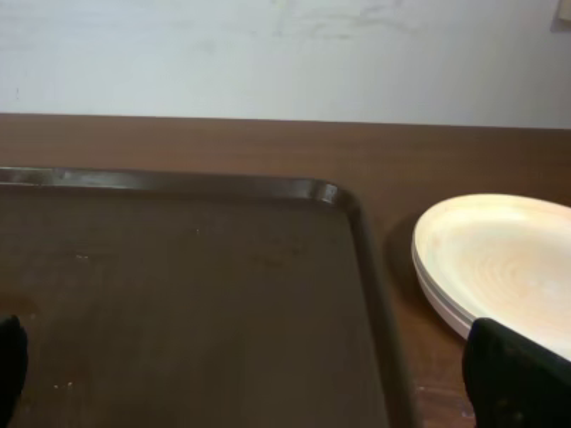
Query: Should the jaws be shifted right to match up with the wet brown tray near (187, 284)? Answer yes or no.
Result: no
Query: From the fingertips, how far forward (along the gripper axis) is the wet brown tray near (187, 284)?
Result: 210 mm
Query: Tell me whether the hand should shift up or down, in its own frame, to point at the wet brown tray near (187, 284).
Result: down
